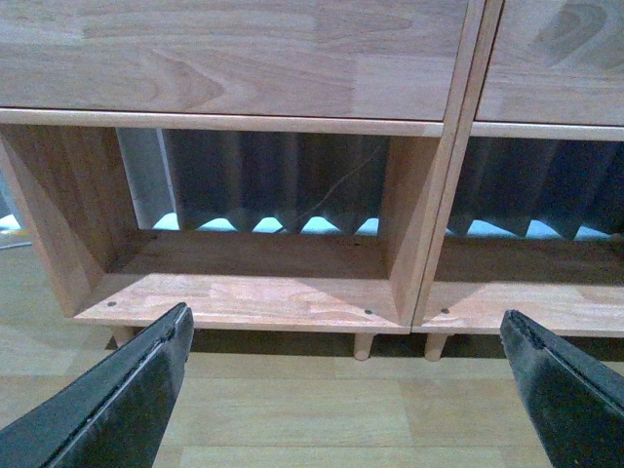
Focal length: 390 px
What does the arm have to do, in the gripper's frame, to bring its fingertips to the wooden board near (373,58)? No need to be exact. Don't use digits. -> right: six centimetres / up: three centimetres / forward: thirty-nine centimetres
